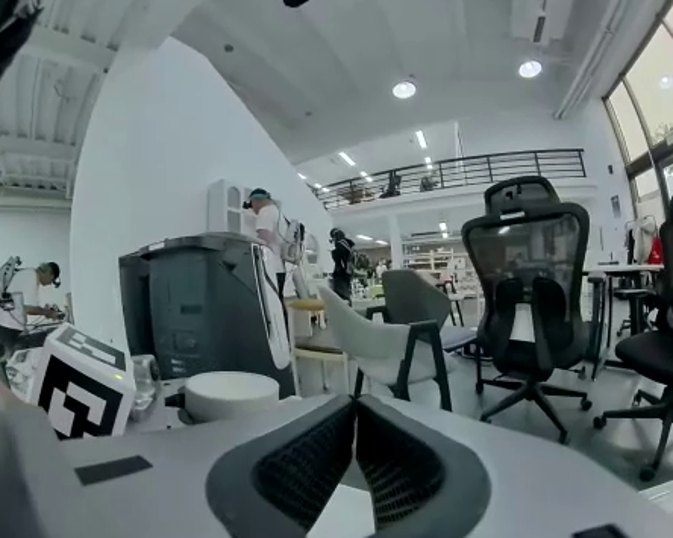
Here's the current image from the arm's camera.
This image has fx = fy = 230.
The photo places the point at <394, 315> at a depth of 1.16 m.
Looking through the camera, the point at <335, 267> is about 3.68 m away.
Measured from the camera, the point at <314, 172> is 7.50 m away.
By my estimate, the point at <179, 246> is 0.93 m from the camera.
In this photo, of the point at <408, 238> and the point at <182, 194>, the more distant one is the point at <408, 238>.
